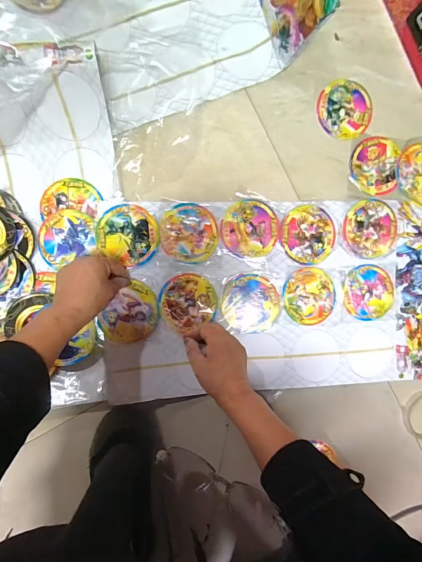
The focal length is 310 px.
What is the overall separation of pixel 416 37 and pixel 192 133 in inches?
15.88

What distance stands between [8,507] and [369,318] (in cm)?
69.2

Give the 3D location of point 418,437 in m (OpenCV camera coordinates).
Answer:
(0.381, 0.290, 0.561)

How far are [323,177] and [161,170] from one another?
0.27m

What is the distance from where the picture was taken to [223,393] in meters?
0.38

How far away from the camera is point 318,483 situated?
30.7 cm

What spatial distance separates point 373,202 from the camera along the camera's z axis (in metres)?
0.56

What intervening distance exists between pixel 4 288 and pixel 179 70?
42.9cm

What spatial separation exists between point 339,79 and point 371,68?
0.228 feet

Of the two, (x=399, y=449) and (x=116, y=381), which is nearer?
(x=116, y=381)

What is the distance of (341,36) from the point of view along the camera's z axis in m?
0.57

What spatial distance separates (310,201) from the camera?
54.2cm

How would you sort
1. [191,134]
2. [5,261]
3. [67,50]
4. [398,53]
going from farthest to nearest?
[398,53] → [191,134] → [5,261] → [67,50]

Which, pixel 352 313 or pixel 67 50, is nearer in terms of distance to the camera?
pixel 67 50

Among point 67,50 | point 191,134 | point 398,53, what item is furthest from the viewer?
point 398,53

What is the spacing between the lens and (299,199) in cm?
54.4

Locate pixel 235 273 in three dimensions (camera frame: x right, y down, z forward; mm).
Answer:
(38, -10, 518)

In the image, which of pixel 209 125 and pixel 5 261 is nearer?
pixel 5 261

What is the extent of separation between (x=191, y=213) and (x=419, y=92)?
0.46 metres

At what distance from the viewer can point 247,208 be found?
0.52 metres

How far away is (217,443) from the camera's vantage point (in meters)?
0.51

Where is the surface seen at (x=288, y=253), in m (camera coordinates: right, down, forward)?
(0.128, -0.043, 0.530)

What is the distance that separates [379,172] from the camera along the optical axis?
0.57m
